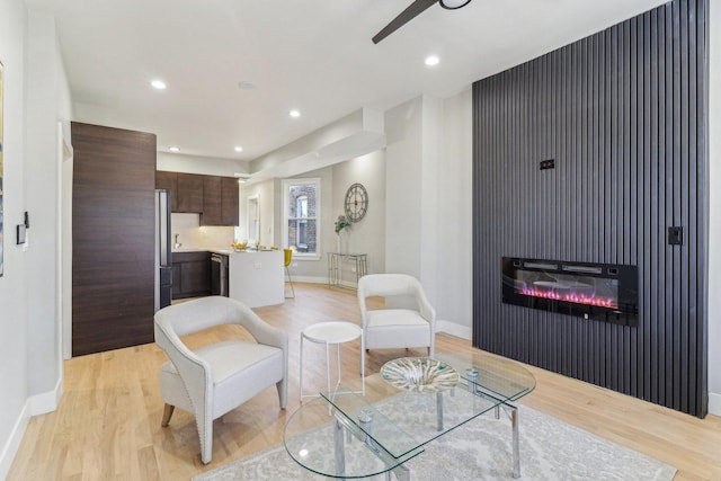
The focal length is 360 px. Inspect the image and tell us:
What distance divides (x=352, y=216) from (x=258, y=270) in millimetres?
2549

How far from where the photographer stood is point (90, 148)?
3531mm

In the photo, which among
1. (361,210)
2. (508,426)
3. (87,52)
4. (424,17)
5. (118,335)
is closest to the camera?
(508,426)

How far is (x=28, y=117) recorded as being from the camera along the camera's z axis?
7.84 feet

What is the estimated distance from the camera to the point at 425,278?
13.4 feet

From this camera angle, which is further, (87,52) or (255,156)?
(255,156)

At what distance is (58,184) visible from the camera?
8.50ft

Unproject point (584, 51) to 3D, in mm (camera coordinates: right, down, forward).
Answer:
(1784, -1510, 2881)

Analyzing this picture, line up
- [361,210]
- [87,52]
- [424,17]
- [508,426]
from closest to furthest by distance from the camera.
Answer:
1. [508,426]
2. [424,17]
3. [87,52]
4. [361,210]

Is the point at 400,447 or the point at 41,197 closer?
the point at 400,447

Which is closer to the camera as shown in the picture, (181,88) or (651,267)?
(651,267)

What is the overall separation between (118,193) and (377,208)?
4.33 metres

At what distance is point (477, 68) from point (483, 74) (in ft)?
0.58

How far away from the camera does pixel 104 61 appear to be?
3.30 m

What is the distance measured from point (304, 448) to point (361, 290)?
209 centimetres

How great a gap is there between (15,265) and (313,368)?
218 centimetres

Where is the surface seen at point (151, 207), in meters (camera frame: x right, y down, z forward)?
(-2.24, -0.35, 3.87)

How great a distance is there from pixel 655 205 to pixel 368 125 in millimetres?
3047

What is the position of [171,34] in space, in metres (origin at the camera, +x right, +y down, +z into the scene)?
(-1.49, -1.63, 2.86)

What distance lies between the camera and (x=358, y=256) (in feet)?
24.0

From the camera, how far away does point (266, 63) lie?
3365mm

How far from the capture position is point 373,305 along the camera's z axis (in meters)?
6.05

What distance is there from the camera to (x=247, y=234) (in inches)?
368
